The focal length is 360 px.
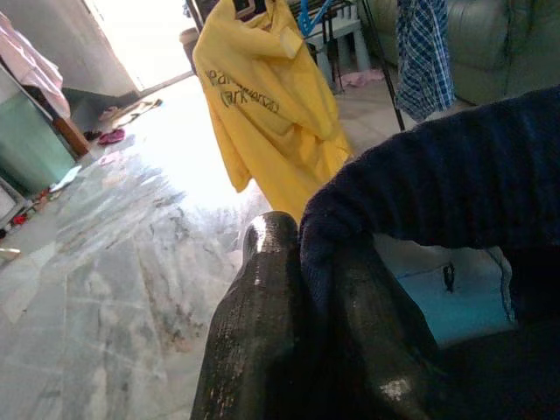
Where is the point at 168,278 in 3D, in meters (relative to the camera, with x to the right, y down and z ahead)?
(-0.390, 0.234, 1.195)

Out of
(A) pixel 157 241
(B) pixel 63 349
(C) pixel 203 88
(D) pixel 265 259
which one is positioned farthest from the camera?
(A) pixel 157 241

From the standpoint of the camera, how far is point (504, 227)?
8.8 cm

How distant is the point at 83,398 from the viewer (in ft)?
3.119

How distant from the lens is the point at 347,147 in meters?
0.958

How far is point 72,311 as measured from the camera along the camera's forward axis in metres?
1.214

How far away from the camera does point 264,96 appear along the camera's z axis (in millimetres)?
722

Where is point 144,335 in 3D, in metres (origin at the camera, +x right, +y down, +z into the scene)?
(-0.412, 0.374, 1.046)

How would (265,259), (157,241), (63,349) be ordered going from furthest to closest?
(157,241) > (63,349) > (265,259)

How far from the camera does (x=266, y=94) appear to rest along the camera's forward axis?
0.726 m

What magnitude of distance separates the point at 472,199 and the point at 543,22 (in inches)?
47.86

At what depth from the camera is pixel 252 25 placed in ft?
2.156

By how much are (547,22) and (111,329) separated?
1.541 m

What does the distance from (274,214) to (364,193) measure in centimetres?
2.1

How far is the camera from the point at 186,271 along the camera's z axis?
1194 millimetres

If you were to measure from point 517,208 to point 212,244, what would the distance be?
1219 mm

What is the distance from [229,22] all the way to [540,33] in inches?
35.46

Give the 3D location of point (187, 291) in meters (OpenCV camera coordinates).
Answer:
(-0.305, 0.262, 1.124)

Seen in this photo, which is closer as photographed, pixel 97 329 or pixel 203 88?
pixel 203 88

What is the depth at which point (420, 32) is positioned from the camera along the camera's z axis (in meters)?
0.721

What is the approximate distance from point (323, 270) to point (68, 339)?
133.1 centimetres

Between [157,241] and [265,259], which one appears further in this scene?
[157,241]

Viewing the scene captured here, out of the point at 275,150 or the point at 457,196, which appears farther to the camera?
the point at 275,150
